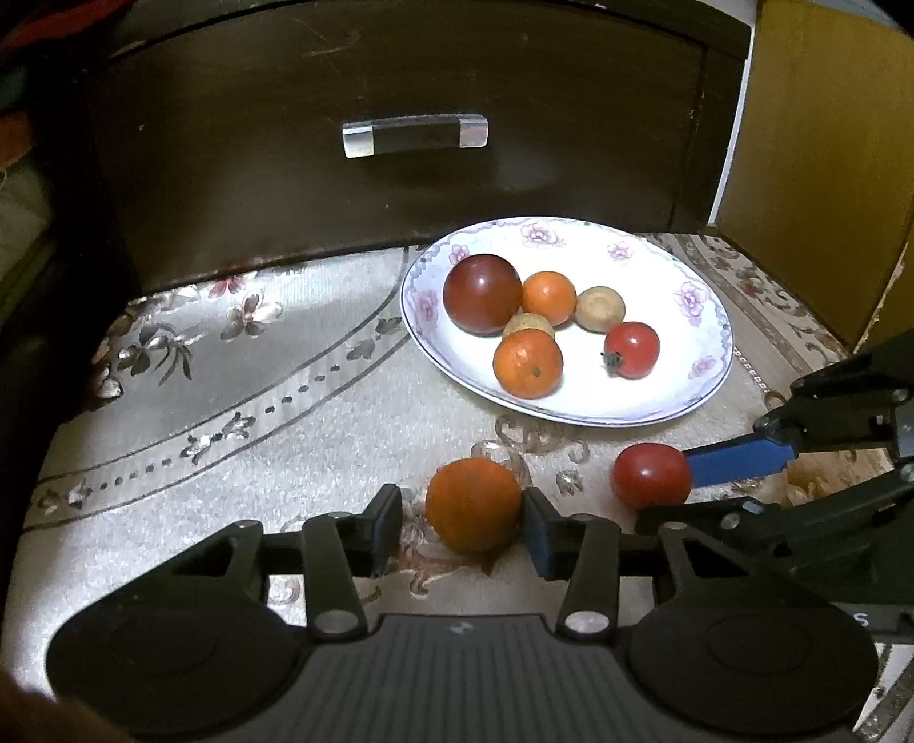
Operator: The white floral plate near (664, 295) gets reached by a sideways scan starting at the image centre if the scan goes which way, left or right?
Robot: right
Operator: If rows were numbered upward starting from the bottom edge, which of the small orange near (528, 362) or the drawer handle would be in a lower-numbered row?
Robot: the small orange
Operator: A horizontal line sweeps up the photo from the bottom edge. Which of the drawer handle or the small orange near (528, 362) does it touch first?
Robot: the small orange
